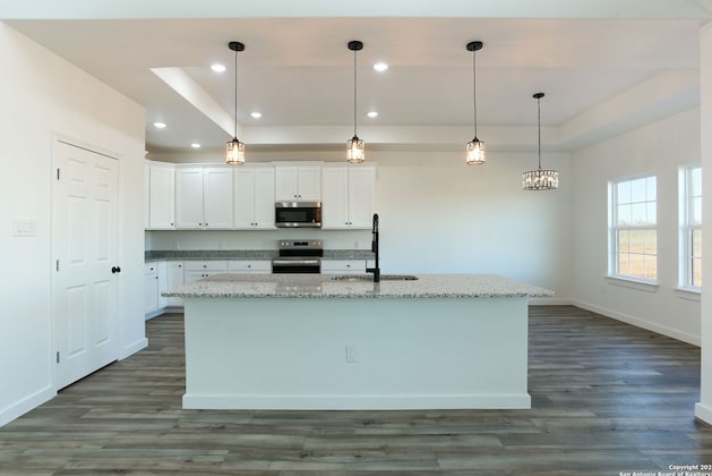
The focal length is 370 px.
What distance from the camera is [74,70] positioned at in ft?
9.89

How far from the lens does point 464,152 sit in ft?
19.9

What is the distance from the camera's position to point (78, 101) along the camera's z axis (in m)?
3.08

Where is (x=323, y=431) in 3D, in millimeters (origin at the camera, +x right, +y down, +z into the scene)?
(-206, 1210, 2321)

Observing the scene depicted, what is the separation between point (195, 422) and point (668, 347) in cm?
468

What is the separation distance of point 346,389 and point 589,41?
9.75 ft

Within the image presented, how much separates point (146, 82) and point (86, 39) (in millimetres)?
800

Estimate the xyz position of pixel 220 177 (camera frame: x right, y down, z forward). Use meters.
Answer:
(-2.10, -0.94, 5.70)

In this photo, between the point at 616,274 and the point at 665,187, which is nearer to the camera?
the point at 665,187

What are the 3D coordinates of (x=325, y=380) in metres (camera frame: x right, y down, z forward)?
(-0.22, 1.01, 2.62)

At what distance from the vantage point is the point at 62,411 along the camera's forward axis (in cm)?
257

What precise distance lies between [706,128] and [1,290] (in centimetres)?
471

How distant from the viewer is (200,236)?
20.0 feet

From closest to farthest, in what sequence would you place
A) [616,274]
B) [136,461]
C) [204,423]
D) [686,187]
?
[136,461]
[204,423]
[686,187]
[616,274]

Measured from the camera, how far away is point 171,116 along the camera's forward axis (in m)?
4.26

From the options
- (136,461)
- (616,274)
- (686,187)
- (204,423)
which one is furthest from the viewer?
(616,274)

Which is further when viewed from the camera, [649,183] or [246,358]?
[649,183]

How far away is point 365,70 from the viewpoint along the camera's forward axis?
3.65 meters

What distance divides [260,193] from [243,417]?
3.79 metres

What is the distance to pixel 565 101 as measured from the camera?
4563 mm

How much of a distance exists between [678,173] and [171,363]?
5860 mm

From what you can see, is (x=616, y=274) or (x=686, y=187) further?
(x=616, y=274)

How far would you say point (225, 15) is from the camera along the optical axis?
2.35 meters
